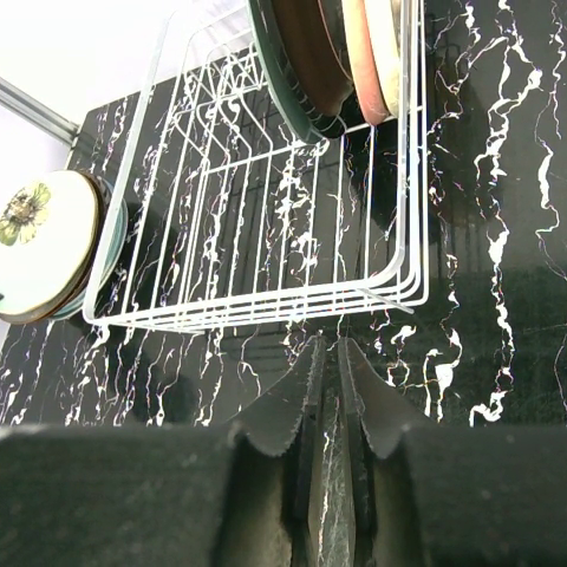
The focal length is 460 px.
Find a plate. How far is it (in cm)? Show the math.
Location: (39, 245)
Edges: (4, 317), (77, 173)
Size in pixels = sqrt((77 - 4)**2 + (317 - 173)**2) = 161 px
Actual size ~ 20.3 cm
Depth = focal length * actual size / size in pixels = 460 * 20.3 / 161 = 58.0 cm
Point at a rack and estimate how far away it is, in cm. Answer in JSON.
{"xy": [262, 227], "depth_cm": 50.5}
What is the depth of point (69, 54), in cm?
70.1
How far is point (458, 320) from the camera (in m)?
0.363
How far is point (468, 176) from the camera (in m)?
0.403
